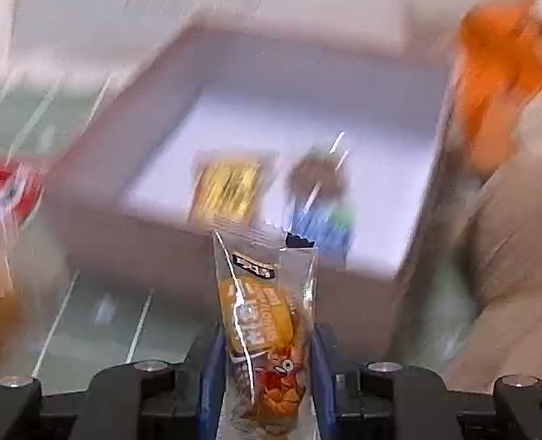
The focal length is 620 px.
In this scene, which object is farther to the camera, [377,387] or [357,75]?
[357,75]

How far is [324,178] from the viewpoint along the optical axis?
397mm

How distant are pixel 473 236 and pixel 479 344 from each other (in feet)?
0.265

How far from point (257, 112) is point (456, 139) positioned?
0.151 metres

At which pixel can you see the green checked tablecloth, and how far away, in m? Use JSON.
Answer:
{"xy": [108, 327], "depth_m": 0.332}

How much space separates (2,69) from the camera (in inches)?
20.87

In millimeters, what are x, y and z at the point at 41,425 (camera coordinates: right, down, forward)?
(-34, 31, 85)

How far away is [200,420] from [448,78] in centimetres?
36.0

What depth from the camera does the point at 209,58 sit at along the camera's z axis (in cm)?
45.7

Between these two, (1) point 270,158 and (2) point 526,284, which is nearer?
(2) point 526,284

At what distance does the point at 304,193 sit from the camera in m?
0.391

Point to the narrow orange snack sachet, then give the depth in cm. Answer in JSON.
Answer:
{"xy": [267, 335], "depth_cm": 13.0}

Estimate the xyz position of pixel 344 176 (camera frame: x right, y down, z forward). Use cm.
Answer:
(4.9, -2.9, 41.0)

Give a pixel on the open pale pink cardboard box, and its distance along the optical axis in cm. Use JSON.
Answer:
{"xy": [146, 248], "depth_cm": 32.6}

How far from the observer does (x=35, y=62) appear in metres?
0.529

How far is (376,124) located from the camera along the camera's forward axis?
0.443 meters

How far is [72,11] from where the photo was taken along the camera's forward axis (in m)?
0.517

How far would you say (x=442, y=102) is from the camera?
41.3cm

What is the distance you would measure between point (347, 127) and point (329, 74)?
0.042m

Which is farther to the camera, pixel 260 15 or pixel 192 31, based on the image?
pixel 260 15
